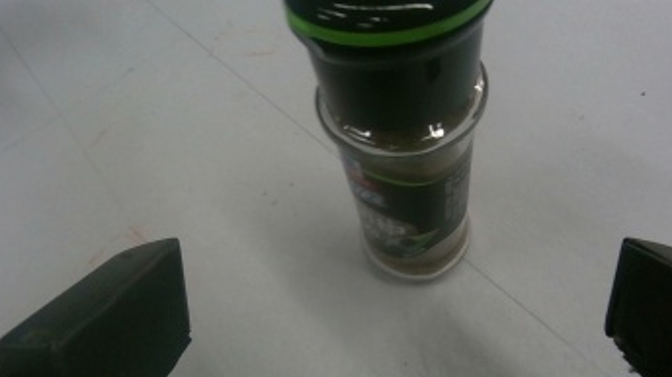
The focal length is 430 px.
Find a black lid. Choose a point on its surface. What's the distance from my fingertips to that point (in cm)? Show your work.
Where the fingertips would meet: pixel (390, 251), depth ≈ 11.2 cm
Black lid: pixel (350, 18), depth ≈ 7.1 cm
Ahead = object depth - fingertip depth = 7.1 - 11.2 = -4.1 cm
Right of the fingertips ≈ -1.0 cm
Down from the fingertips ≈ -4.1 cm
Distance = √(ahead² + right² + down²) = √((-4.1)² + (-1.0)² + (-4.1)²) = 5.9 cm
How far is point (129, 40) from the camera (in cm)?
28.1
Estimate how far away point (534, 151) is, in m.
0.183
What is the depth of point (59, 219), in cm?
20.9
